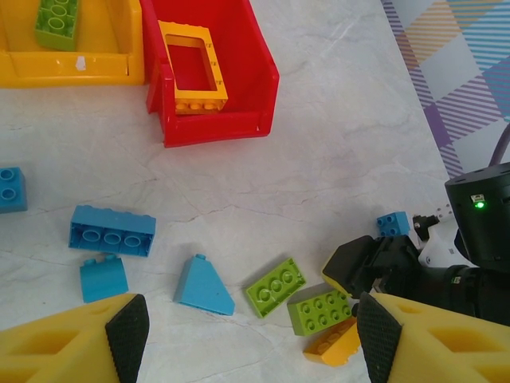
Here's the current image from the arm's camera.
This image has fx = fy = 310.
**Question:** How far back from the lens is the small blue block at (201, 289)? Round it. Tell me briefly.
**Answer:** The small blue block at (201, 289) lies at roughly 0.26 metres from the camera.

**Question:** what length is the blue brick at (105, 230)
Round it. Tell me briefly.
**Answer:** At its longest, the blue brick at (105, 230) measures roughly 0.06 metres.

